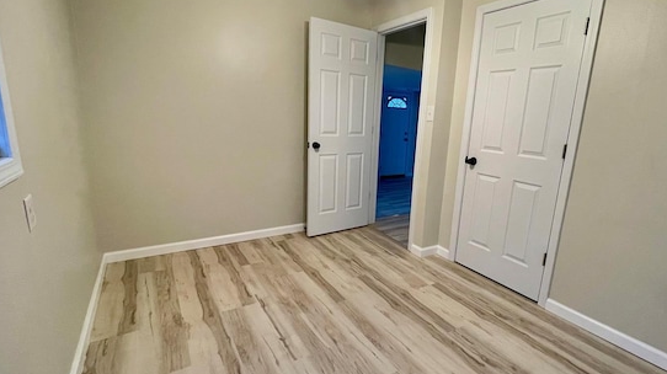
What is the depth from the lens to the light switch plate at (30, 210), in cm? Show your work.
Opposite edges: (26, 195), (33, 230)
True size across the view ≈ 12.1 cm
Size in the image = √((33 - 26)² + (230 - 195)²) = 36 px
Focal length ≈ 310 px
Depth = focal length × true size / size in the image = 310 × 12.1 / 36 = 104.2 cm
